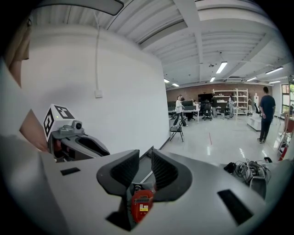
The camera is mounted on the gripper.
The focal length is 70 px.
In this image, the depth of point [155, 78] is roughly 171 cm.
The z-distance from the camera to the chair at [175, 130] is 222 cm.
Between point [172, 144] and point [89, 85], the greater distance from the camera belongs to point [172, 144].
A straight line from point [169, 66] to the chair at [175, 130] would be 262 cm long.
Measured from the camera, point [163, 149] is 198 cm away.
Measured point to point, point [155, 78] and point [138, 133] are 145 cm apart.
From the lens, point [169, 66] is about 252 cm away.
